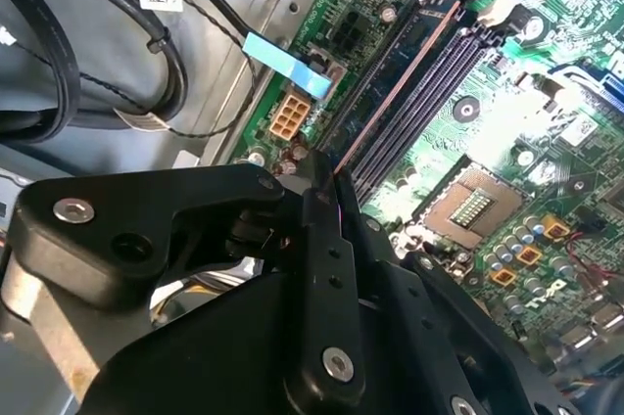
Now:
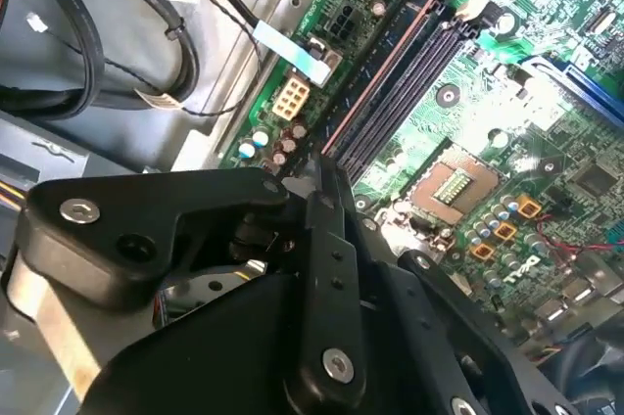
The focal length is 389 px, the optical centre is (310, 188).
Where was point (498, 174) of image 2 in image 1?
[521, 194]
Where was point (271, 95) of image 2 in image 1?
[268, 112]
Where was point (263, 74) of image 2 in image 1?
[258, 90]
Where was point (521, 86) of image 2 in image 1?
[549, 98]
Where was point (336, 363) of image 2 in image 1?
on the gripper
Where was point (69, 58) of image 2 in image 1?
[44, 74]
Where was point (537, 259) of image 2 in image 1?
[563, 283]
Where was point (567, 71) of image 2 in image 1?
[605, 81]
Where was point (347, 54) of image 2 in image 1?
[352, 65]
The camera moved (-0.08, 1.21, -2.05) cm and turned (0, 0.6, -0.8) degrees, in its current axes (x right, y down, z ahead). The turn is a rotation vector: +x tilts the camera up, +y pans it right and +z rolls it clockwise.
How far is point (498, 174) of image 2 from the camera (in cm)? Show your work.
In image 1: (521, 194)
Lens distortion: small
Corrected for the turn = (521, 194) rotated by (0, -0.6, 0.8) degrees = (516, 197)
Disparity in y = 197 - 174 = 23 px
Pixels from centre = 197 - 188 = 9 px
Depth = (focal length · move down - pixels from centre · move ahead) / disparity = (389 · 1.21 - 9 · (-2.05)) / 23 = (470.69 - (-18.45)) / 23 = 489.14 / 23 = 21.3 cm
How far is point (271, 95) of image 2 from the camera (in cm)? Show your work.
In image 1: (268, 112)
Lens distortion: small
Corrected for the turn = (268, 112) rotated by (0, -0.6, 0.8) degrees = (265, 111)
Disparity in y = 111 - 95 = 16 px
Pixels from centre = 111 - 188 = -77 px
Depth = (focal length · move down - pixels from centre · move ahead) / disparity = (389 · 1.21 - (-77) · (-2.05)) / 16 = (470.69 - 157.85) / 16 = 312.84 / 16 = 19.6 cm
